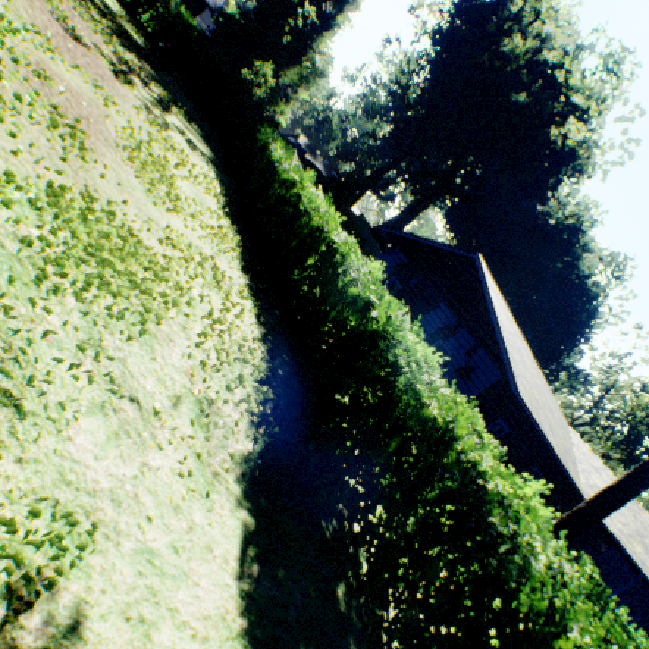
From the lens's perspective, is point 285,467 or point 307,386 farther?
point 307,386

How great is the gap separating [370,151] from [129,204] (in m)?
75.8

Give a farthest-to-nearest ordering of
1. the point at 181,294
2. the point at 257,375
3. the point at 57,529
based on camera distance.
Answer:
the point at 257,375 > the point at 181,294 > the point at 57,529

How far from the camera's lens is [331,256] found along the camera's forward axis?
11.9m

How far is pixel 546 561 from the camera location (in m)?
5.24

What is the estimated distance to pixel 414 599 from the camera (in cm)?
555

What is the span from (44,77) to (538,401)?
17603 mm

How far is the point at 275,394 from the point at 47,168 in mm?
4385

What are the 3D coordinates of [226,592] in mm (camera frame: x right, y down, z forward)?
(-1071, 2984, 5008)

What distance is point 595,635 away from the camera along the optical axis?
4567 mm

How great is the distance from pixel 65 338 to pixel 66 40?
10197 mm

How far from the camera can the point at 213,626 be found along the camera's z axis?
4.55 m

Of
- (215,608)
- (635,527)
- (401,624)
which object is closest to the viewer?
(215,608)

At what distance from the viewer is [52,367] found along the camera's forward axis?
4.55m

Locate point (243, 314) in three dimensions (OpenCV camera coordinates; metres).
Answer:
(-1.47, -0.13, 8.87)

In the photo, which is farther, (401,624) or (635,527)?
(635,527)

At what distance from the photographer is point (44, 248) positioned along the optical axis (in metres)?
5.11

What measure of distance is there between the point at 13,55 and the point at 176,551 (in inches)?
304

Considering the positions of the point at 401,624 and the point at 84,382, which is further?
the point at 401,624

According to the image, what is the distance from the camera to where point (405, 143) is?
57325mm

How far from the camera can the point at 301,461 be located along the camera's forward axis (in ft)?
25.6

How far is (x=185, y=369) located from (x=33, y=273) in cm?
206

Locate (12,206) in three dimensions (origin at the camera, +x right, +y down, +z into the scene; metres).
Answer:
(-3.15, -1.16, 5.13)
